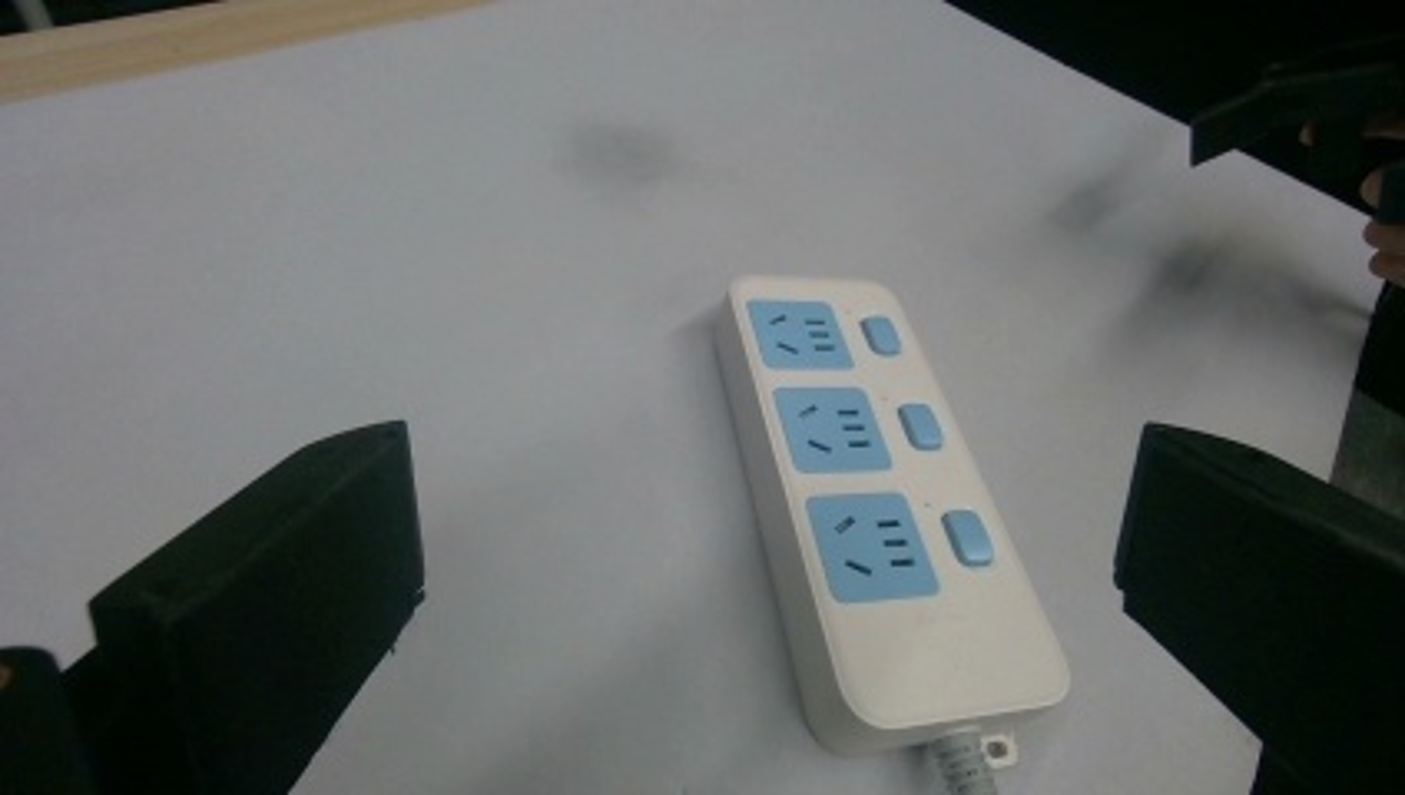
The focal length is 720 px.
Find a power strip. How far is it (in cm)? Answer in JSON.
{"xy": [922, 647], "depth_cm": 19.4}
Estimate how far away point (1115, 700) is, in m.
0.228
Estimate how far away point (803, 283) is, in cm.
28.0
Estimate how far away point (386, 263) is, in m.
0.284
